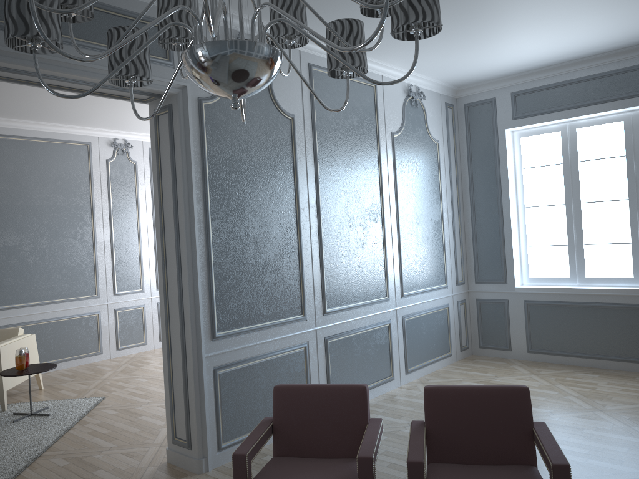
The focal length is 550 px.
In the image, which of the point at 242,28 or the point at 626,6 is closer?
the point at 242,28

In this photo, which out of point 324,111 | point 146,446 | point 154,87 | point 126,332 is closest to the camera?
point 154,87

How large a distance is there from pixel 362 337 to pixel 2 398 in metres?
3.06

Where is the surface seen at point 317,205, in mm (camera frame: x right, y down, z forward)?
(-16, -177, 4019)

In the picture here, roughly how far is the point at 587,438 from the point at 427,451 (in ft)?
5.03

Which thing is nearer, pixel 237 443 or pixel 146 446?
pixel 237 443

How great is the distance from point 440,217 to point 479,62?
1.46 m

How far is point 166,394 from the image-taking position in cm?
337

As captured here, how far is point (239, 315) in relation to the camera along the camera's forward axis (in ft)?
11.3

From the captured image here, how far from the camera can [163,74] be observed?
311 cm

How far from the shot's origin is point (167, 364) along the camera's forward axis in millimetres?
3348

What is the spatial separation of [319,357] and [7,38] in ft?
10.3

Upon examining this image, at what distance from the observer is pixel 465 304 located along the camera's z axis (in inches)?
222

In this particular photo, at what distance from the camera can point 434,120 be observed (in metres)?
5.37

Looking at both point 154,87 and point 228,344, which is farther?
point 228,344

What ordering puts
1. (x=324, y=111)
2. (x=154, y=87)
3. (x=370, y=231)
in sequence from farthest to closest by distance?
(x=370, y=231) > (x=324, y=111) > (x=154, y=87)

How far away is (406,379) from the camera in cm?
478

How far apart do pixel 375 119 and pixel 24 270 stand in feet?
13.4

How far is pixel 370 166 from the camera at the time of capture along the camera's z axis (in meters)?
4.55

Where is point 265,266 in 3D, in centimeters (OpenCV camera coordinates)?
(-35, 24, 361)

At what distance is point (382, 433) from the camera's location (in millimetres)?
2498

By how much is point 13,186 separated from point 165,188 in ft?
11.5

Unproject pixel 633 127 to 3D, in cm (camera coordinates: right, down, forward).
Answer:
(274, -89, 483)
